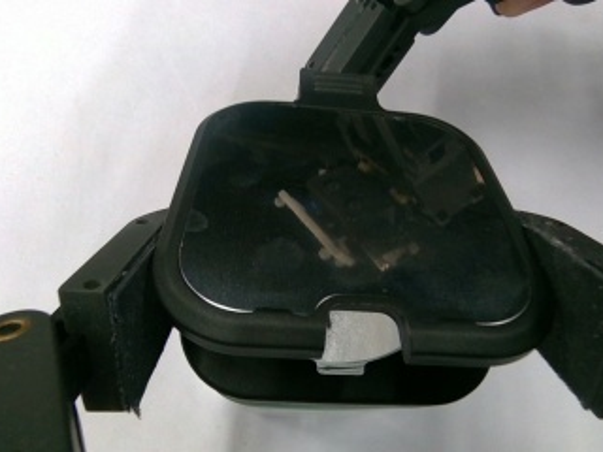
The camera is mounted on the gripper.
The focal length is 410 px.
Estimate depth: the lid at (343, 226).
81 millimeters
does pixel (407, 189) exceed 200 millimeters in distance from the camera
Return a boolean.
False
Not the pixel distance, the real one: how far is pixel (311, 341) from the lid at (343, 226)?
24 millimeters
So how far away from us is pixel (123, 417) in this picture?
157 millimeters
Is the gap between the camera and pixel (392, 228) smaller than 53 millimeters? Return a boolean.
False
